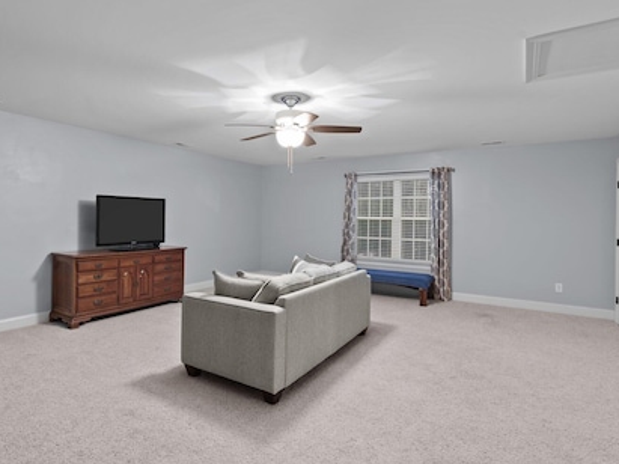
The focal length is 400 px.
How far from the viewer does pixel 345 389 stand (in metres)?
3.08

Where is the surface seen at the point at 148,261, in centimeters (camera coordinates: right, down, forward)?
(-216, 39, 511)

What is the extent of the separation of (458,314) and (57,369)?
477 cm

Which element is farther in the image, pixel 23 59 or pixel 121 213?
pixel 121 213

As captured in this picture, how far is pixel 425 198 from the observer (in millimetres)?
6889

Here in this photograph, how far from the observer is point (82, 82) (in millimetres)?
3035

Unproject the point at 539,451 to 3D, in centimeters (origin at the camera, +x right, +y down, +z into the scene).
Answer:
(123, 120, 241)

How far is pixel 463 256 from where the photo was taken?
6.53 m

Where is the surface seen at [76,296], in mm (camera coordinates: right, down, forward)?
(-2629, 717, 4217)

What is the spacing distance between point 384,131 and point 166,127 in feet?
8.72

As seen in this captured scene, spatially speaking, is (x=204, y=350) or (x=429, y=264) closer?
(x=204, y=350)

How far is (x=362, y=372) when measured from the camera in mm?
3424

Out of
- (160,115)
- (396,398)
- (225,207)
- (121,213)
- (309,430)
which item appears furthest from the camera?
(225,207)

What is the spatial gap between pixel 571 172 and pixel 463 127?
2.05m

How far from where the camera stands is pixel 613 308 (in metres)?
5.65

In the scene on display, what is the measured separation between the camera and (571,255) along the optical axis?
590 centimetres

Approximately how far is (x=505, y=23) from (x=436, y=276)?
468 cm

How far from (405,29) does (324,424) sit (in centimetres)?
239

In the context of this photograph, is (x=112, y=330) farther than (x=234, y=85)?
Yes

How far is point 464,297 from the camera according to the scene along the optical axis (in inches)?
257

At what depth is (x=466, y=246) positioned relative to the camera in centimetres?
651

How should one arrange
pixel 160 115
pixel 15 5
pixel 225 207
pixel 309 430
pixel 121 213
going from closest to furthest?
pixel 15 5, pixel 309 430, pixel 160 115, pixel 121 213, pixel 225 207

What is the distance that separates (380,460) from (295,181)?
6052 millimetres
